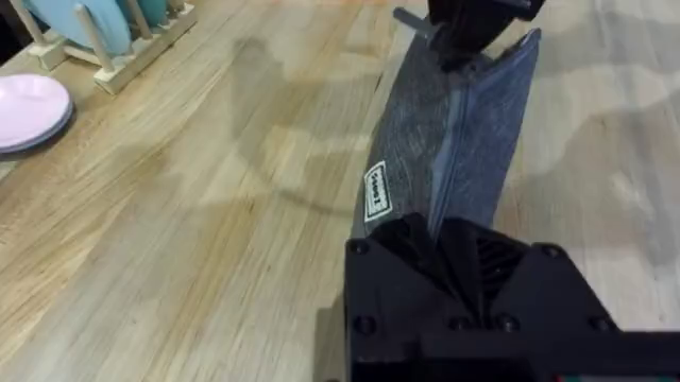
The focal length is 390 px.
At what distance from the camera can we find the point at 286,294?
0.241 m

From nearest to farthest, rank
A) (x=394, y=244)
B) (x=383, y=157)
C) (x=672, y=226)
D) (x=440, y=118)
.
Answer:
(x=394, y=244) < (x=440, y=118) < (x=383, y=157) < (x=672, y=226)

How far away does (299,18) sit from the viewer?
1.352ft

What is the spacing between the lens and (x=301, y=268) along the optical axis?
252 millimetres

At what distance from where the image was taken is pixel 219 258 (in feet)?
0.825

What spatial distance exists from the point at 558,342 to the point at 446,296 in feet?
0.116

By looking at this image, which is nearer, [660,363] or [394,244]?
[660,363]

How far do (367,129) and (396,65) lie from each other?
9.6 cm

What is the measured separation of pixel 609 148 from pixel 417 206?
246mm

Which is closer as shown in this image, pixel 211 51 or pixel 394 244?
pixel 394 244

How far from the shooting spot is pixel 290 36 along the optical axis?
393 millimetres

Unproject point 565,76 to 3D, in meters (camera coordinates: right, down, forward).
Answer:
(0.233, -0.120, 0.393)

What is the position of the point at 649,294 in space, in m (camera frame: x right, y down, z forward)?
(0.212, 0.068, 0.262)

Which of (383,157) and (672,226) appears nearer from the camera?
(383,157)

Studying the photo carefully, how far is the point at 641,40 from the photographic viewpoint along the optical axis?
1.459 ft

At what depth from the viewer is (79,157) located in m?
0.287

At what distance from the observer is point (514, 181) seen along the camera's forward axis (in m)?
0.309

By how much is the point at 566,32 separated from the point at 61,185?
1.703 feet

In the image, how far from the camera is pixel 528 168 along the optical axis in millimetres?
318

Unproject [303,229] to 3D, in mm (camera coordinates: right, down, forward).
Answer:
(-23, 24, 268)

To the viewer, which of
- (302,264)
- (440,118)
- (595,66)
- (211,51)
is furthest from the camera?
(595,66)

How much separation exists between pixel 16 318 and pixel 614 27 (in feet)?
2.046

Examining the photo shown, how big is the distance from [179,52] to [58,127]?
128 mm
